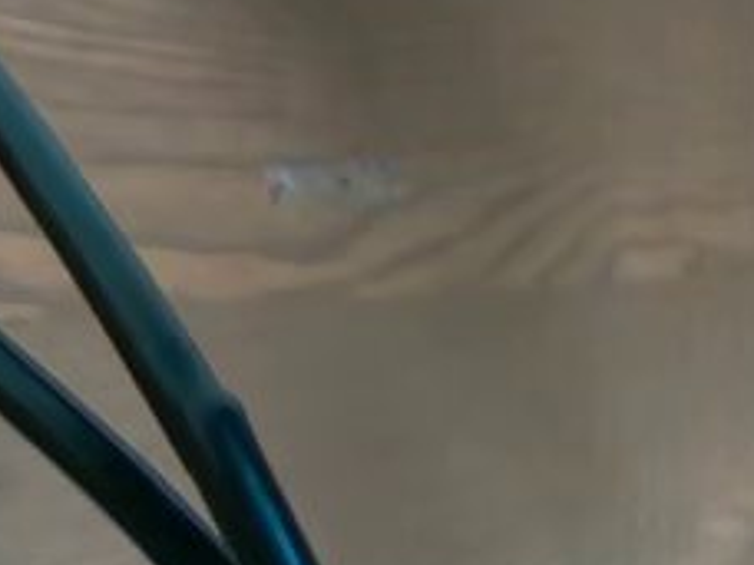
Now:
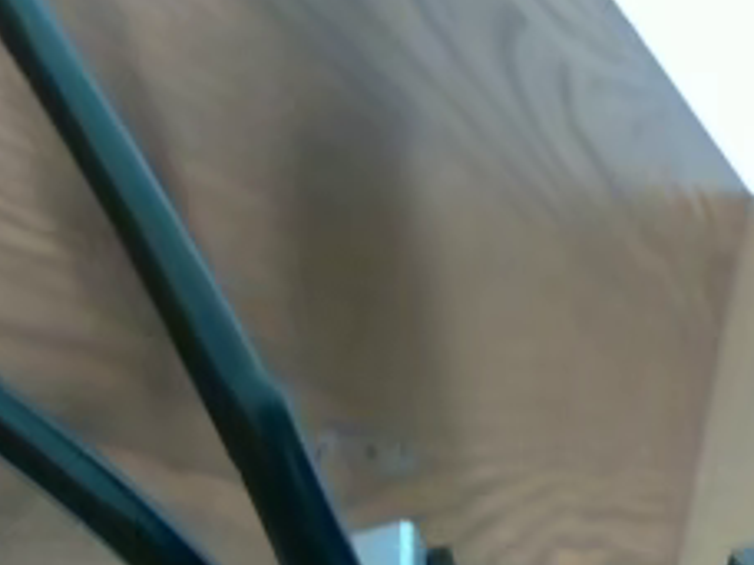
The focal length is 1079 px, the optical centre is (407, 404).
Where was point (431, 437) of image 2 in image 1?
[421, 155]
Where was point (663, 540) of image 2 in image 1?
[750, 224]
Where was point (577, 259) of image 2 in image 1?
out of view
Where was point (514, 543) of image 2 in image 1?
[564, 255]
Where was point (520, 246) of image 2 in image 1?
out of view
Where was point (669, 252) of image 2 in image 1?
out of view
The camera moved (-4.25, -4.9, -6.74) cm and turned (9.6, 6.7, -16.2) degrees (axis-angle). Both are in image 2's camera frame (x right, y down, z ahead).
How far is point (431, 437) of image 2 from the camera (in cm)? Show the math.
Match in image 1: (421, 155)
Lens distortion: small
Corrected for the turn = (421, 155) rotated by (-9.6, -6.7, 16.2) degrees = (339, 333)
Disparity in y = 333 − 437 = -104 px
Pixels from centre = 333 − 404 = -71 px
Depth = (focal length × move down − pixels from centre × move ahead) ÷ disparity = (1079 × (-4.9) − (-71) × (-6.74)) ÷ (-104) = (-5287.1 − 478.54) ÷ (-104) = -5765.64 ÷ (-104) = 55.4 cm
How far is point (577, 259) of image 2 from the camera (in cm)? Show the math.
Match in image 1: out of view, so can't triangulate
Estimated depth ≈ 66.8 cm
